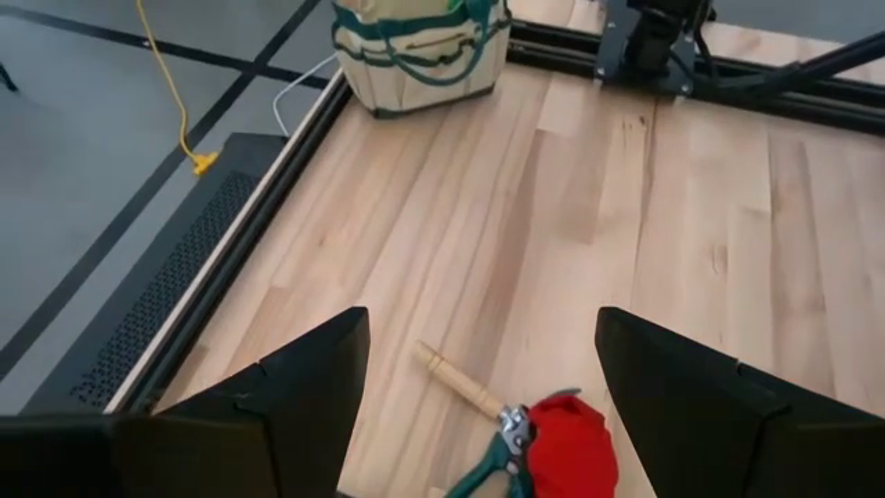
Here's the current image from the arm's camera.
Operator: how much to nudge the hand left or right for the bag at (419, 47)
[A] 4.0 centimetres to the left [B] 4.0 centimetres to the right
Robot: [A] 4.0 centimetres to the left
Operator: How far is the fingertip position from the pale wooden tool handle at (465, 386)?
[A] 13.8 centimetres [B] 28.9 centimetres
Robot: [B] 28.9 centimetres
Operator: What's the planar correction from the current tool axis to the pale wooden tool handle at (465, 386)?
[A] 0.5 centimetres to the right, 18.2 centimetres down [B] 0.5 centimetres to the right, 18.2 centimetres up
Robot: [A] 0.5 centimetres to the right, 18.2 centimetres down
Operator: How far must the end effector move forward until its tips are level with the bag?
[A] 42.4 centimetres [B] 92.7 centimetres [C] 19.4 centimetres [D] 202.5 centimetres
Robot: [A] 42.4 centimetres
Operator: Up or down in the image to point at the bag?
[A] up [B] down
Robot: [A] up
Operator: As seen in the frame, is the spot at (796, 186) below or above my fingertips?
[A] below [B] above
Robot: [B] above
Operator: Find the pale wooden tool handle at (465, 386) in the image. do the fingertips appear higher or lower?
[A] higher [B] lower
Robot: [A] higher
